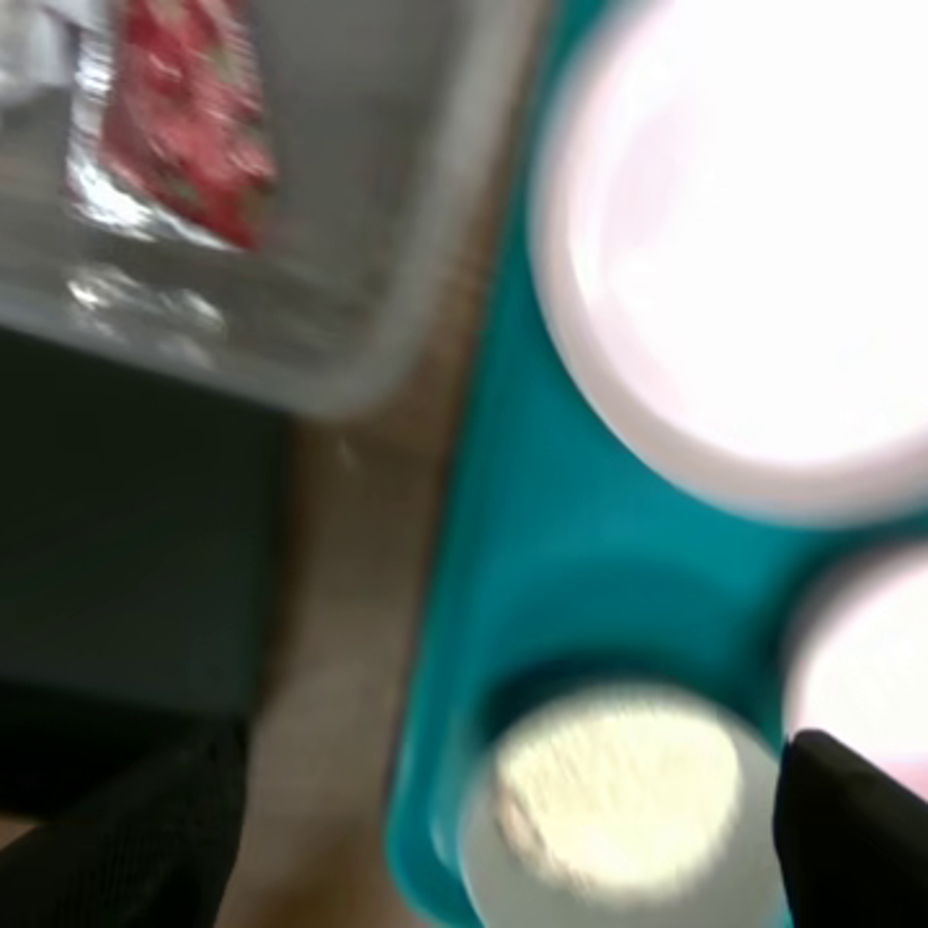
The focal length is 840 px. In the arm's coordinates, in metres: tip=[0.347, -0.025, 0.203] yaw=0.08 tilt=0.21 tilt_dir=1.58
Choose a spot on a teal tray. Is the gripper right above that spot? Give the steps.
Teal tray: pixel (604, 578)
Where the gripper would land: (502, 415)
Gap right in the picture ≈ 0.039 m
Gap up in the picture ≈ -0.063 m
Picture right, in the arm's axes = (cos(yaw), sin(yaw)) = (cos(0.08), sin(0.08)) = (0.997, 0.080)
Picture up, in the arm's axes = (-sin(yaw), cos(yaw)) = (-0.080, 0.997)
Move = gap right · picture right + gap up · picture up = 0.039 · (0.997, 0.080) + (-0.063) · (-0.080, 0.997) = (0.044, -0.060) m
Goal = tip + move = (0.347, -0.025) + (0.044, -0.060) = (0.391, -0.085) m
Length of the move = √(0.044² + (-0.060)²) = 0.074 m
Lined up (within 0.02 m)? 0.074 ≥ 0.02, so no
